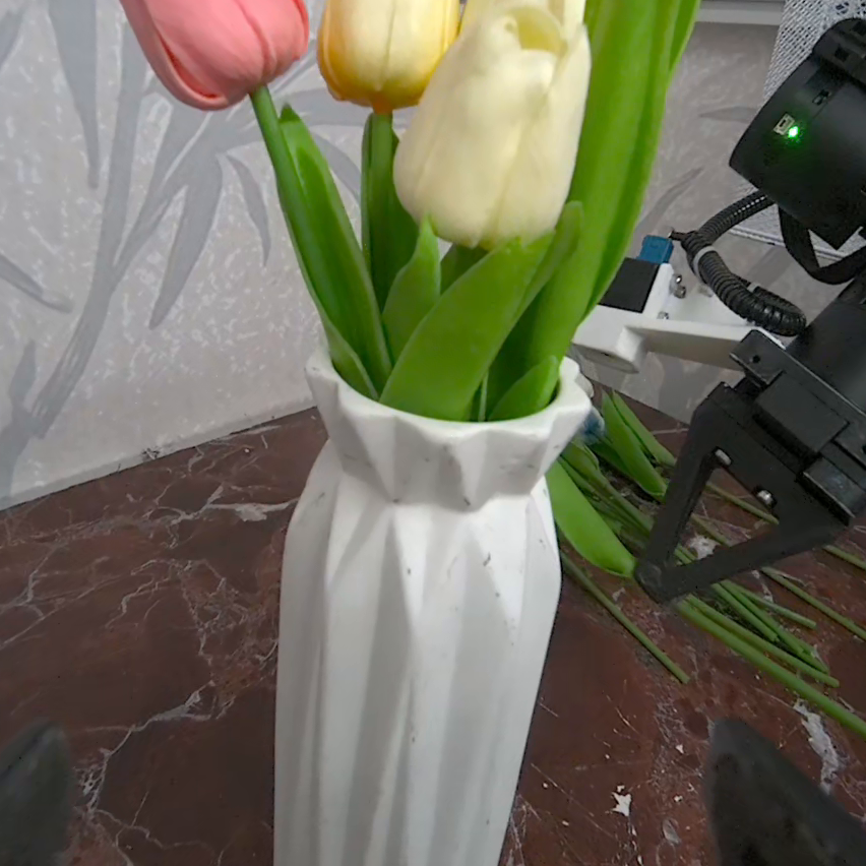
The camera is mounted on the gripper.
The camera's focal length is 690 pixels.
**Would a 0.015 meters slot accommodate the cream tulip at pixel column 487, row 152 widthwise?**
No.

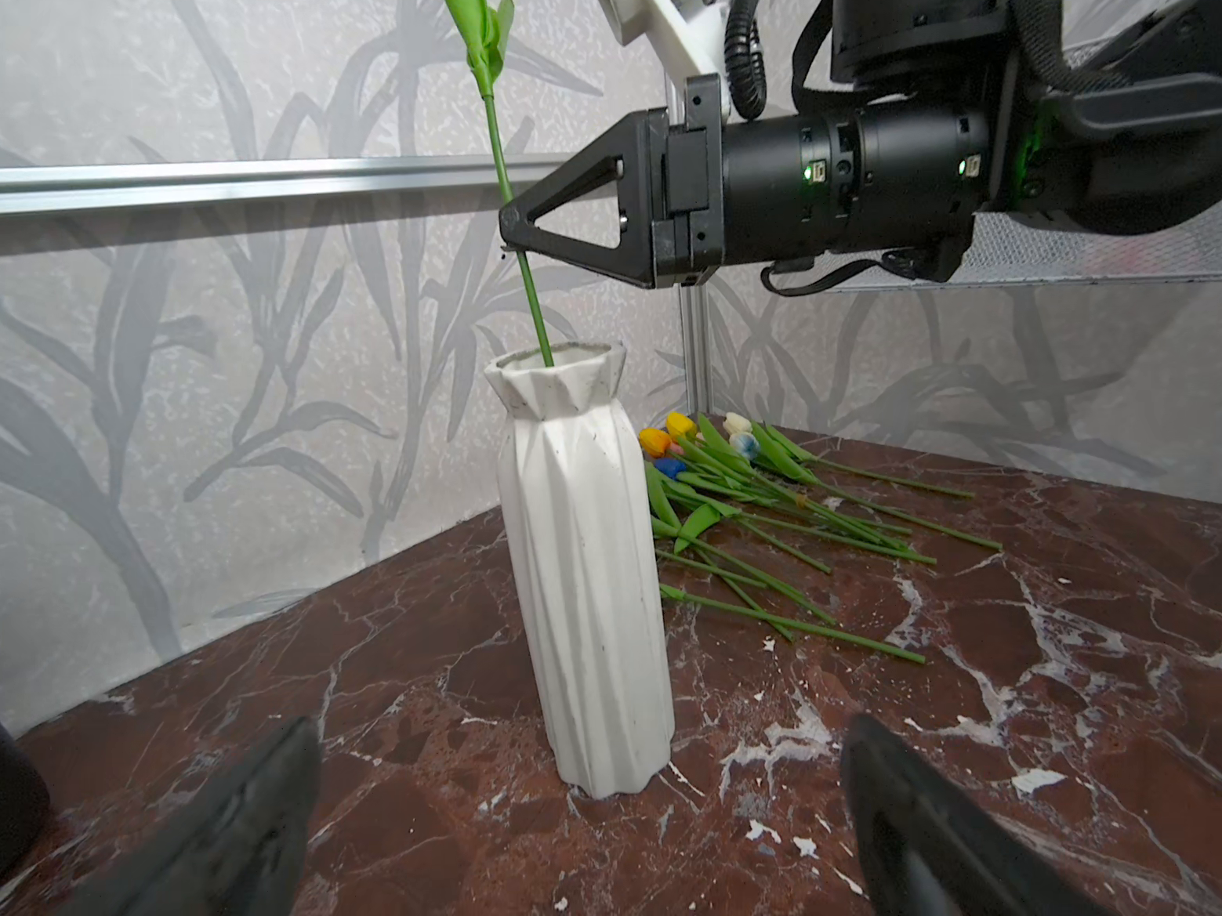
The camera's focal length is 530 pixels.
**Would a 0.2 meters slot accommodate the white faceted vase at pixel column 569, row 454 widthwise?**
Yes.

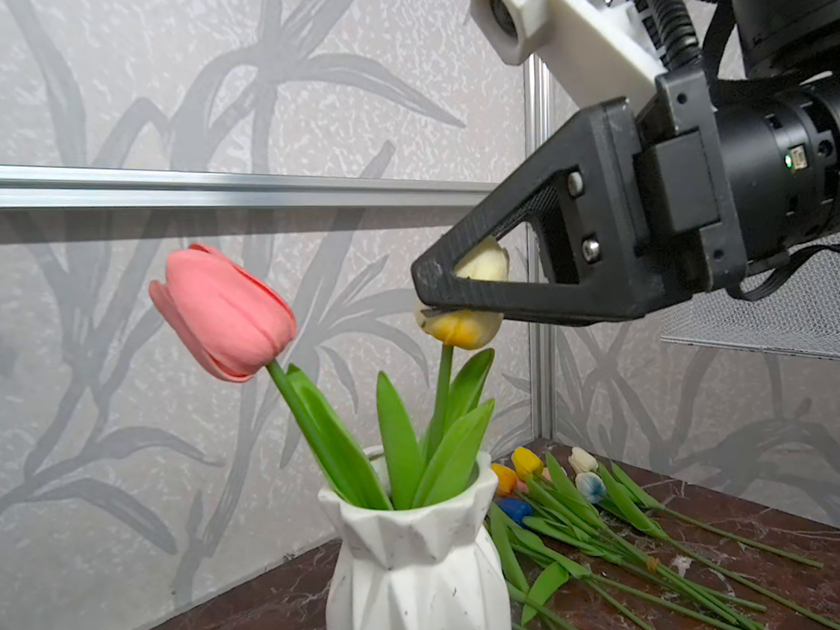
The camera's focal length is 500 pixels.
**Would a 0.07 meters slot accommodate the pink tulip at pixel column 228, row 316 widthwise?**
Yes.

